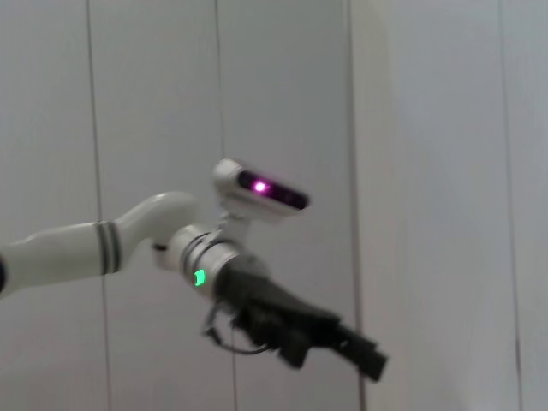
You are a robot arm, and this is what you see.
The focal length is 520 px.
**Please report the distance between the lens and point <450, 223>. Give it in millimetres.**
817 mm.

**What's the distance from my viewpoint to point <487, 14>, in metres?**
0.672 m.

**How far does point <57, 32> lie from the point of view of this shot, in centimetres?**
123.6 cm.

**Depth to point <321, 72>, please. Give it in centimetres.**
131.5 cm.

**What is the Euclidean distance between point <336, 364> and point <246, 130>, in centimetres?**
64.6 cm.

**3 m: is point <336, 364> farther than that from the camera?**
No.

